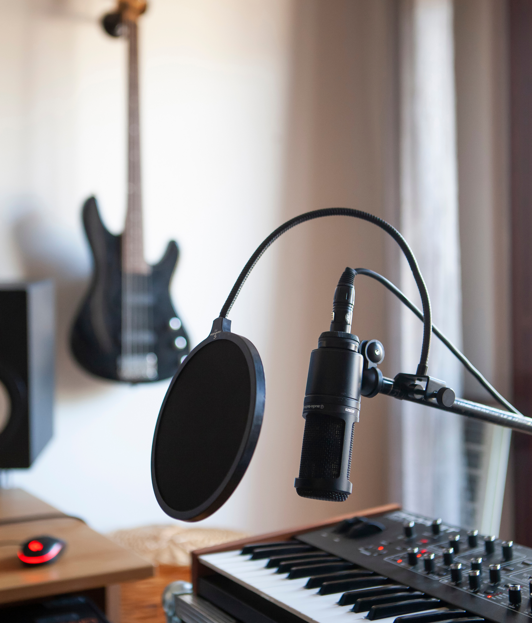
(1) What's the actual width across the black condenser microphone near (331, 402)?
Solution: Approx. 0.045 meters.
(2) Length of the black condenser microphone near (331, 402) (longest side)?
Solution: Approx. 0.191 meters.
(3) I'd like the real length of the pop filter near (207, 425), please.
Solution: Approx. 0.161 meters.
(4) Tell me which of the pop filter near (207, 425) and the black piano key near (401, 608) sits nearer to the lens.
Solution: The pop filter.
